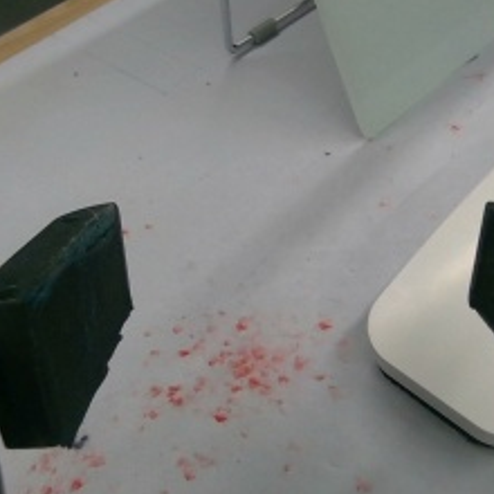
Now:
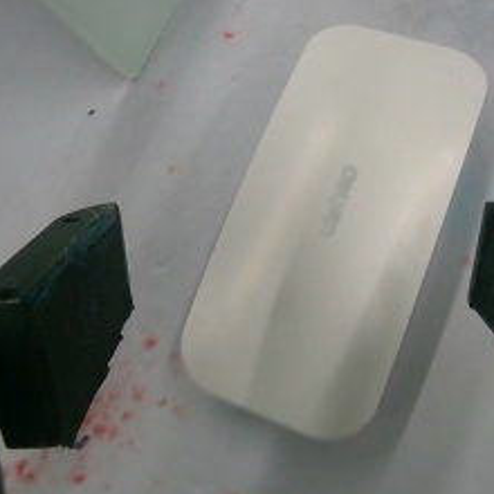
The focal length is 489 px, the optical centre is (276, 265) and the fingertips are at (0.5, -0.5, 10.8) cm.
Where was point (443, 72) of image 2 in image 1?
out of view
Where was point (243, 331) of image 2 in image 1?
[442, 310]
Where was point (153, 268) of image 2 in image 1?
[345, 271]
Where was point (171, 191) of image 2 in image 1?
[378, 220]
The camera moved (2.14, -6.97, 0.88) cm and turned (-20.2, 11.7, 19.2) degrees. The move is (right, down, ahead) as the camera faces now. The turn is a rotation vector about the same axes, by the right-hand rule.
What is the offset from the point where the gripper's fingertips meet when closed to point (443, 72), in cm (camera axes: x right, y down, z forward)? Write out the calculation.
Match in image 1: out of view, so can't triangulate
Depth ≈ 15.7 cm
Right of the camera = (x − centre x) × depth ÷ focal length = (443 − 276) × 15.7 ÷ 489 = 5.4 cm
Down from the camera = (y − centre y) × depth ÷ focal length = (72 − 265) × 15.7 ÷ 489 = -6.2 cm
Offset = (right, down, depth) − fingertips = (5.4, -6.2, 15.7) − (0.5, -0.5, 10.8) = (4.9, -5.7, 4.9) cm
Between the fingers? no
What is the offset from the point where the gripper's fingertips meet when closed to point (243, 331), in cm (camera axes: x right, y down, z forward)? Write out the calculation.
Match in image 1: (442, 310)
Lens distortion: small
Corrected for the turn = (442, 310) rotated by (20.2, -11.7, -19.2) degrees = (319, 98)
Disparity in y = 98 − 331 = -233 px
Pixels from centre = 98 − 265 = -167 px
Depth = (focal length × move down − pixels from centre × move ahead) ÷ disparity = (489 × (-6.97) − (-167) × 0.88) ÷ (-233) = (-3408.33 − (-146.96)) ÷ (-233) = -3261.37 ÷ (-233) = 14.0 cm
Right of the camera = (x − centre x) × depth ÷ focal length = (243 − 276) × 14.0 ÷ 489 = -0.9 cm
Down from the camera = (y − centre y) × depth ÷ focal length = (331 − 265) × 14.0 ÷ 489 = 1.9 cm
Offset = (right, down, depth) − fingertips = (-0.9, 1.9, 14.0) − (0.5, -0.5, 10.8) = (-1.4, 2.4, 3.2) cm
Between the fingers? no
